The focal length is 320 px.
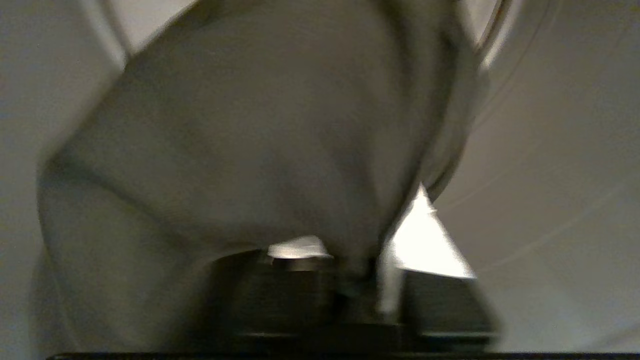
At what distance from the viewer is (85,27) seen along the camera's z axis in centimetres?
44.7

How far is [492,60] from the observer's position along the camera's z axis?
0.555 meters

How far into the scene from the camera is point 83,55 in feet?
1.461

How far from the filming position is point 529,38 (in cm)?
51.6
